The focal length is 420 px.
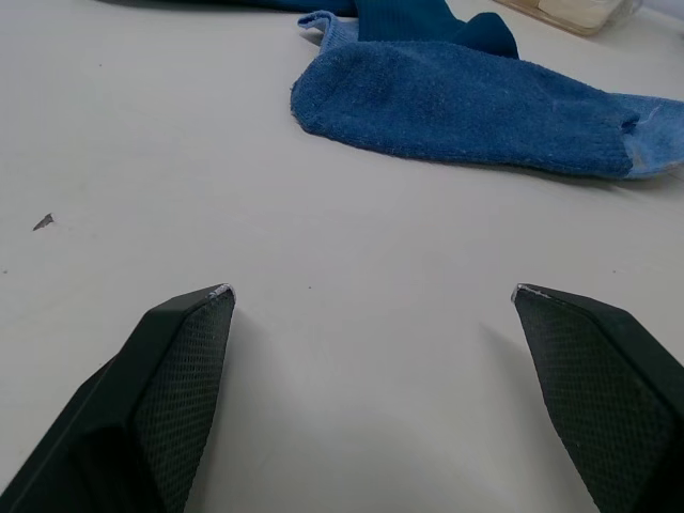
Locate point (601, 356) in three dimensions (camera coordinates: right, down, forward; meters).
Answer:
(0.044, 0.017, 0.070)

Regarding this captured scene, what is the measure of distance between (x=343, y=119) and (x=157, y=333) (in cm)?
13.4

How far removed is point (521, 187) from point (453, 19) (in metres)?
0.17

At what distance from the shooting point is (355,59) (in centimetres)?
18.3

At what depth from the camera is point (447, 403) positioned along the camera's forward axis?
10.4cm

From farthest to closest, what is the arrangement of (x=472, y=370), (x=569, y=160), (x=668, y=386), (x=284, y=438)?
1. (x=569, y=160)
2. (x=472, y=370)
3. (x=284, y=438)
4. (x=668, y=386)

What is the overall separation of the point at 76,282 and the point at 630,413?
0.12 m

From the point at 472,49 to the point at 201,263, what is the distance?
0.628ft

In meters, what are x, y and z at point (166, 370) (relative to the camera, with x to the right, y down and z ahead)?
(-0.027, 0.018, 0.065)

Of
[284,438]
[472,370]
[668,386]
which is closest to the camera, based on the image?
[668,386]

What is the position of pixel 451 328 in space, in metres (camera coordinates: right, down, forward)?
(0.032, 0.020, 0.120)

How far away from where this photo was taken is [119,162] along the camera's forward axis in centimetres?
13.9

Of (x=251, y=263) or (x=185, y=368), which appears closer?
(x=185, y=368)

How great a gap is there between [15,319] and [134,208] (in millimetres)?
44

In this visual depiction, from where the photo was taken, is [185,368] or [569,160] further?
[569,160]

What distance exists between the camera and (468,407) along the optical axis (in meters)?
0.10

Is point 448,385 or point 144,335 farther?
point 448,385

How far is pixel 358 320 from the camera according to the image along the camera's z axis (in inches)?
4.56

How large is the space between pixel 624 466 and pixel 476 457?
0.118ft

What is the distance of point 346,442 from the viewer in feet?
0.30

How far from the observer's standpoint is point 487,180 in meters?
0.18

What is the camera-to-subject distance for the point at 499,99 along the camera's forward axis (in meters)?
0.20

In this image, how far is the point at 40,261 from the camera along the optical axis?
0.11 meters
